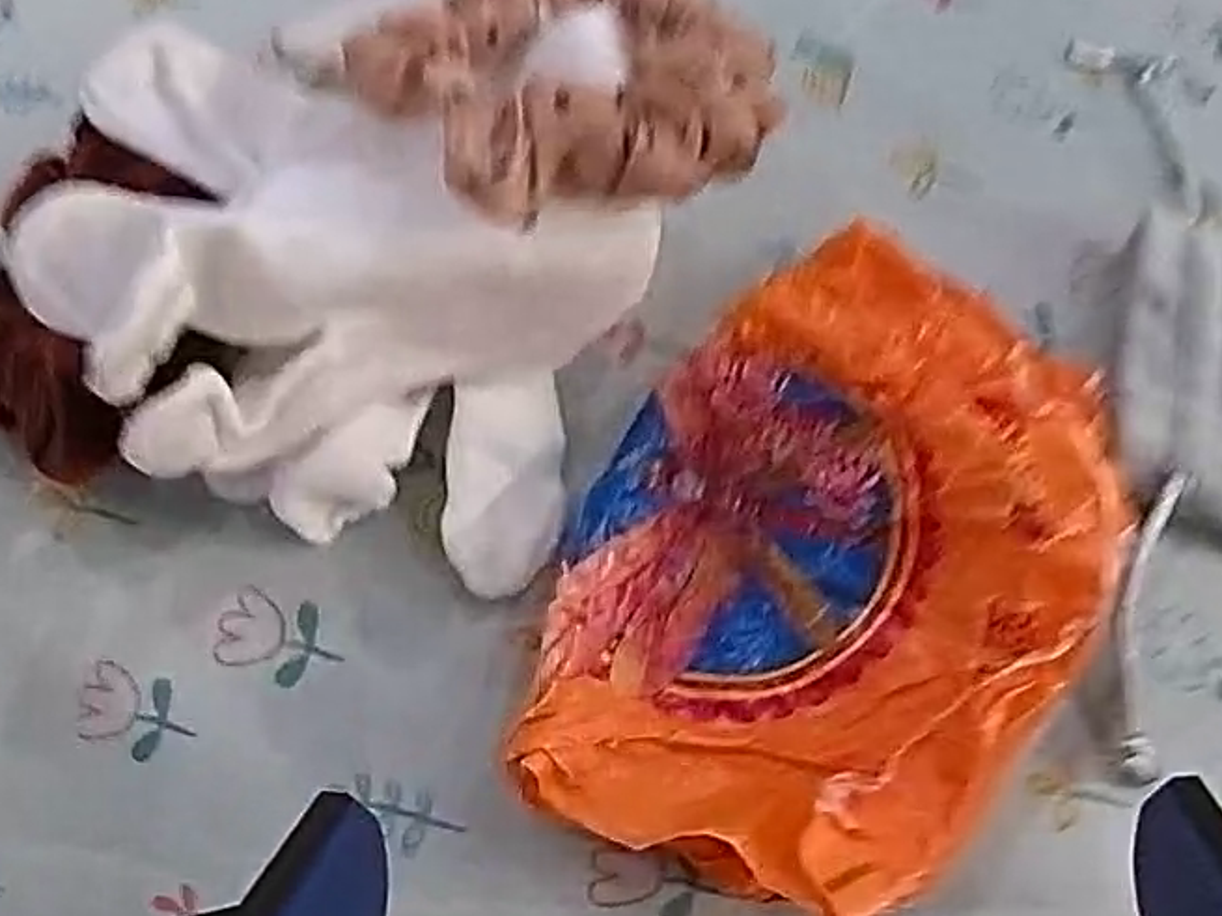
Determine whether the orange wrapper is narrower than 7 centimetres.
no
In this picture, how far from the camera is the orange wrapper? Report lengths in cm. Roughly is fine.
20 centimetres
